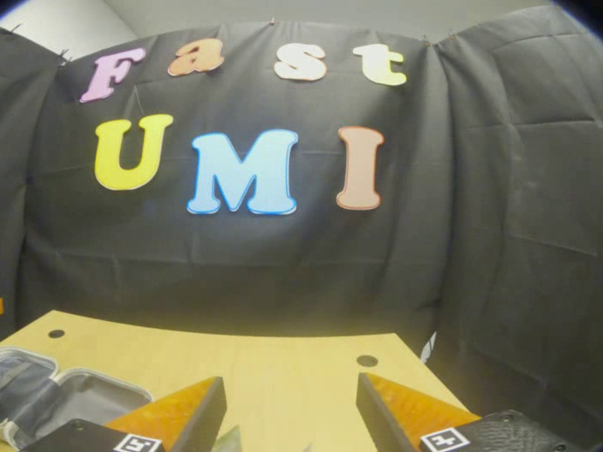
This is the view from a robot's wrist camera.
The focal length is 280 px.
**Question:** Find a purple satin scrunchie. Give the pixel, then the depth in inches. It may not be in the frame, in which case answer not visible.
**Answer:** not visible

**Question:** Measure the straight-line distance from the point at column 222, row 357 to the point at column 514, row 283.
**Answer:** 34.3 inches

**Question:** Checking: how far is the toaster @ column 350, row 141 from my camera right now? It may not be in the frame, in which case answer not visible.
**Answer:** not visible

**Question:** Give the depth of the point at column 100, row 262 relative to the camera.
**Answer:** 31.3 inches

